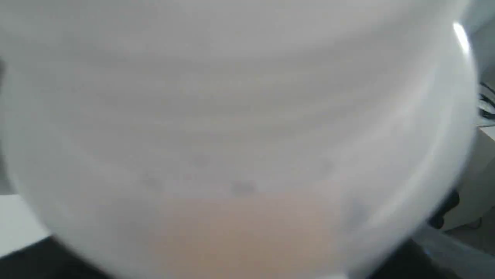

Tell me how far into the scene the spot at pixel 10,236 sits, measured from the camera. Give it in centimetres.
33.7 cm
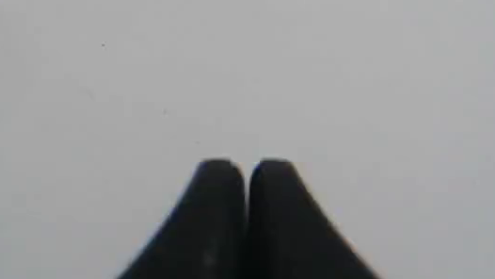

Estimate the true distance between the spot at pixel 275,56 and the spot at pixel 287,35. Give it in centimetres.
2.3 cm
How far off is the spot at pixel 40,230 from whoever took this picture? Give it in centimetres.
35.2 cm
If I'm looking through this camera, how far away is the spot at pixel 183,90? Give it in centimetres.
42.8 cm
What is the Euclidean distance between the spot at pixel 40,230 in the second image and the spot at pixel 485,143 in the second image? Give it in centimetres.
21.1 cm
